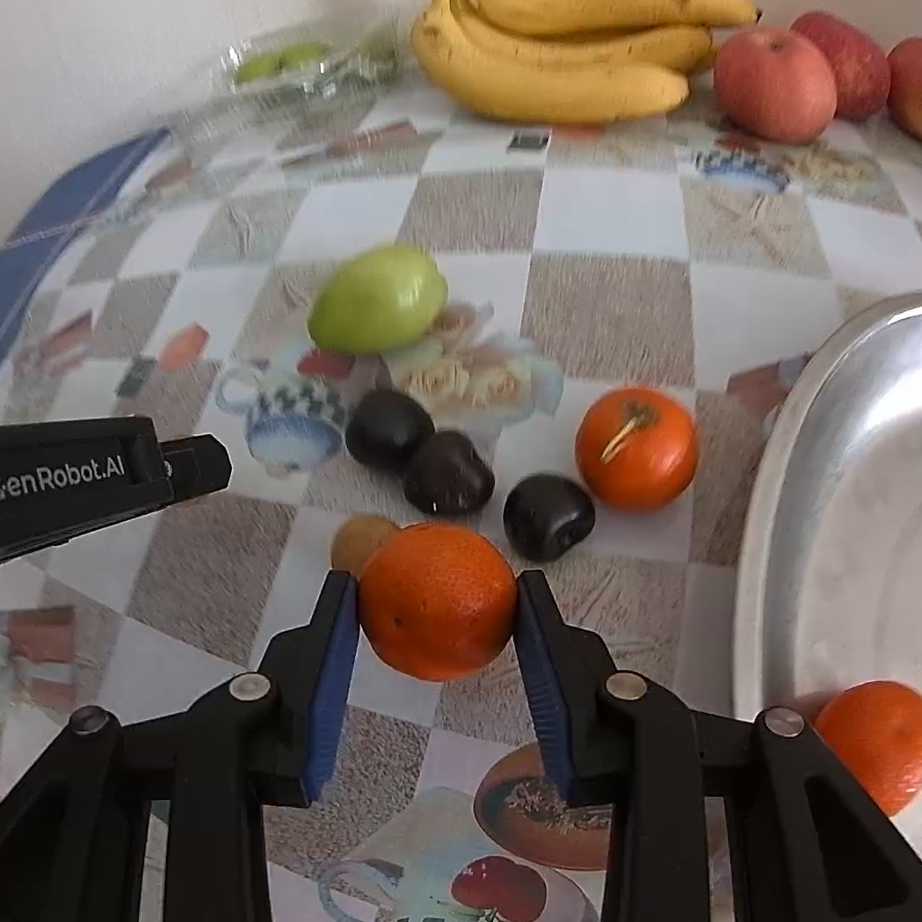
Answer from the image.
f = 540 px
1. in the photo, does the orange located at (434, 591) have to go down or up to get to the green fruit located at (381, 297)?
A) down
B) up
B) up
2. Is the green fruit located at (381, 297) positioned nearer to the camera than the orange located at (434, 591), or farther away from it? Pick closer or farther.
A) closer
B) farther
B) farther
